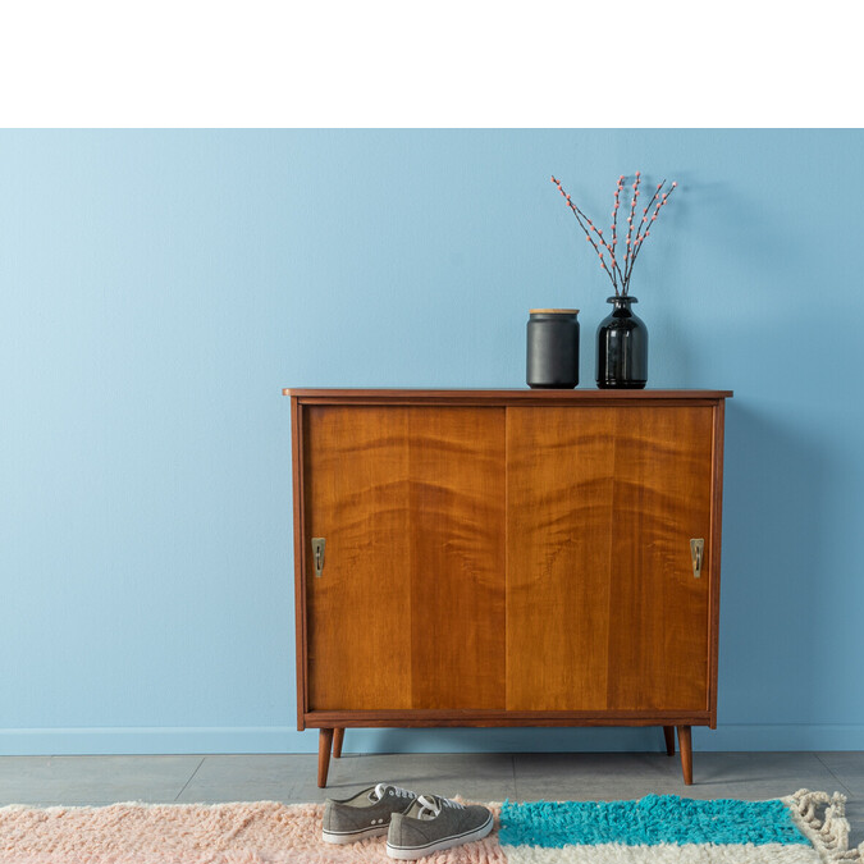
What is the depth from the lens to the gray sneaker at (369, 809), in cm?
214.6
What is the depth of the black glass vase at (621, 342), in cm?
244.3
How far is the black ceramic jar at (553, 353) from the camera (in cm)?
241.2
